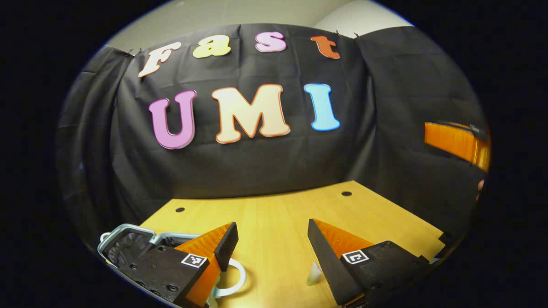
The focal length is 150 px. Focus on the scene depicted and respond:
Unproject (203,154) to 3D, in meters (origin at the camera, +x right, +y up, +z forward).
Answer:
(-0.298, -0.002, 0.576)

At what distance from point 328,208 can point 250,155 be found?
389mm

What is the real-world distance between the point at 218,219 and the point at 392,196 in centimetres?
83.5

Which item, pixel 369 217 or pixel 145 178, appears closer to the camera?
pixel 369 217

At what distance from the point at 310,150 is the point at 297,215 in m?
0.32

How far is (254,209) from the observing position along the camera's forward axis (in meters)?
0.53

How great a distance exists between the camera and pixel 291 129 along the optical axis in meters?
0.59

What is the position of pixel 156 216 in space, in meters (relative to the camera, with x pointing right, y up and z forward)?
(-0.519, -0.311, 0.441)

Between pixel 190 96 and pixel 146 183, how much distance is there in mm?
589

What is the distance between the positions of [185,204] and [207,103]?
52.9cm

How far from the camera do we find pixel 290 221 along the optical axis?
0.43 meters

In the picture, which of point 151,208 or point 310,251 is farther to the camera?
point 151,208

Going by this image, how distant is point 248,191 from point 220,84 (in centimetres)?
54.1

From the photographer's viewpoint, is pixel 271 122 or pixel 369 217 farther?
pixel 271 122

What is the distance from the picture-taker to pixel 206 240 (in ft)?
0.29

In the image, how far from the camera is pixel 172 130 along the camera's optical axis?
1.707ft

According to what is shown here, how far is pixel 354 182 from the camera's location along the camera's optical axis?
0.66 m

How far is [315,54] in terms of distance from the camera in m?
0.50

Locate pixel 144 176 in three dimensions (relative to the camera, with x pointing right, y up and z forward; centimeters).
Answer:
(-70.1, -13.2, 56.0)

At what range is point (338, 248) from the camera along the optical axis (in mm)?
77

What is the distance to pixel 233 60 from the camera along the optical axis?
1.528 ft
